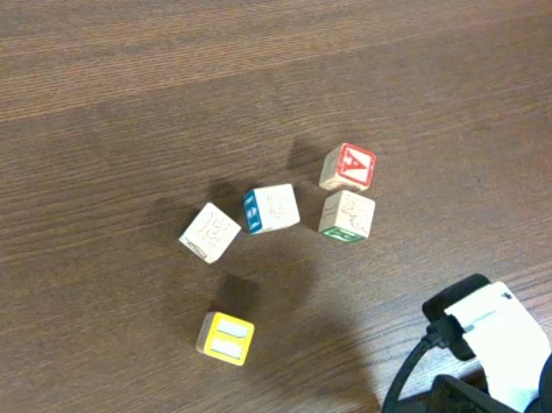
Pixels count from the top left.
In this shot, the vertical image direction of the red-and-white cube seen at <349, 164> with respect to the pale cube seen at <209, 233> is up.
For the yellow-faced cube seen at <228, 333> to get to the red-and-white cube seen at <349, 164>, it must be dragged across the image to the right.
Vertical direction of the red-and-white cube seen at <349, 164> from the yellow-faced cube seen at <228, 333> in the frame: up
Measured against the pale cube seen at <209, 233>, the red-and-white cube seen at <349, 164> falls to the right in the image.
